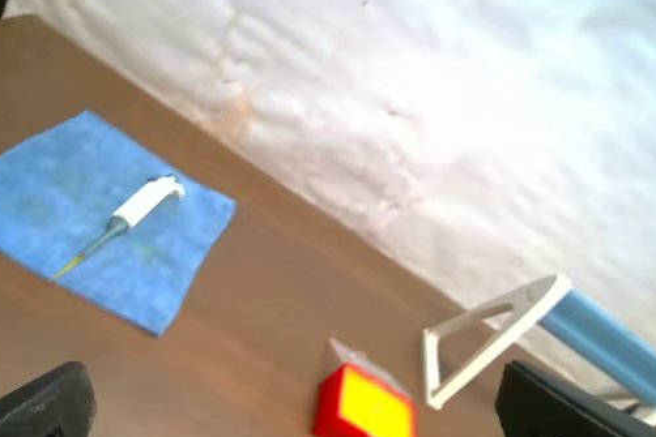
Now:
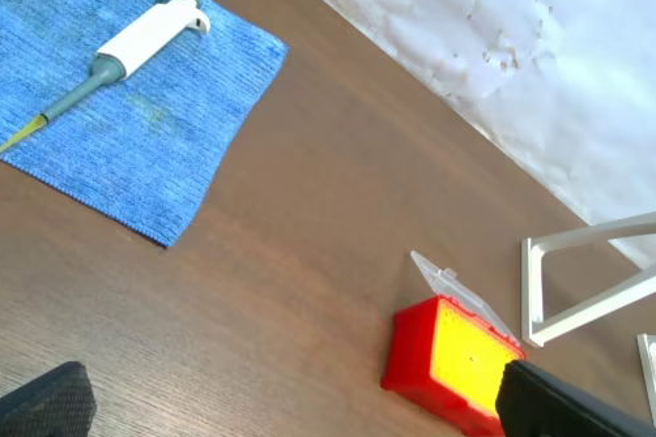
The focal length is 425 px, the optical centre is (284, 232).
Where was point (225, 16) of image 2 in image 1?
[193, 186]
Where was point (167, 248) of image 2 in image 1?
[158, 337]
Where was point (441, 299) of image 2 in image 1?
[346, 366]
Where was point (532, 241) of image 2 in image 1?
[428, 330]
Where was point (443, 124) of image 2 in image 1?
[354, 249]
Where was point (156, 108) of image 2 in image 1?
[148, 248]
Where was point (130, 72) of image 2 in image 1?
[132, 225]
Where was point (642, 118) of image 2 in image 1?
[490, 238]
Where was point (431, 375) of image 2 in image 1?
[340, 416]
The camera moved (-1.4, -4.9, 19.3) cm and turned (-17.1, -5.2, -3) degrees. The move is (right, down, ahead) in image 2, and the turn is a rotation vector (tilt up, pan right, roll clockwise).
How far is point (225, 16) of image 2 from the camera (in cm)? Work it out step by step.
In image 1: (193, 186)
Lens distortion: small
With the camera's turn undone = (193, 186) rotated by (17.1, 5.2, 3) degrees = (233, 47)
Parallax in y = 47 − 16 = 31 px
Pixels from centre = 47 − 232 = -185 px
Depth = (focal length × move down − pixels from centre × move ahead) ÷ parallax = (425 × (-4.9) − (-185) × 19.3) ÷ 31 = (-2082.5 − (-3570.5)) ÷ 31 = 1488 ÷ 31 = 48.0 cm
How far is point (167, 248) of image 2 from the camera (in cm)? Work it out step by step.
In image 1: (158, 337)
Lens distortion: small
With the camera's turn undone = (158, 337) rotated by (17.1, 5.2, 3) degrees = (200, 202)
Parallax in y = 202 − 248 = -46 px
Pixels from centre = 202 − 232 = -30 px
Depth = (focal length × move down − pixels from centre × move ahead) ÷ parallax = (425 × (-4.9) − (-30) × 19.3) ÷ (-46) = (-2082.5 − (-579)) ÷ (-46) = -1503.5 ÷ (-46) = 32.7 cm
